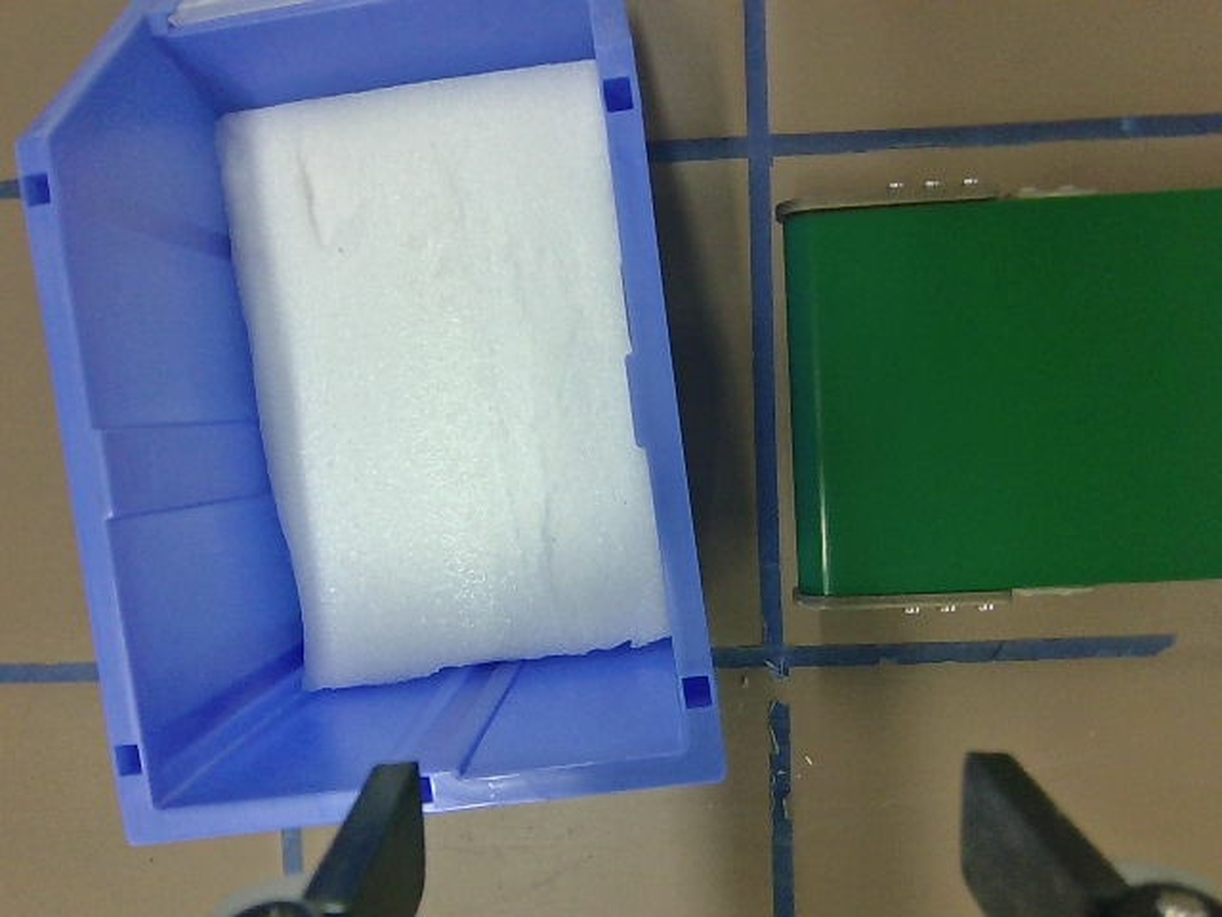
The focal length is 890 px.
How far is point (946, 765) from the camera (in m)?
0.415
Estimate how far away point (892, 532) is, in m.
0.339
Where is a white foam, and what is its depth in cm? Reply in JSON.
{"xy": [426, 243], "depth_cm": 38.0}
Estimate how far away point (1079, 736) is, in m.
0.412
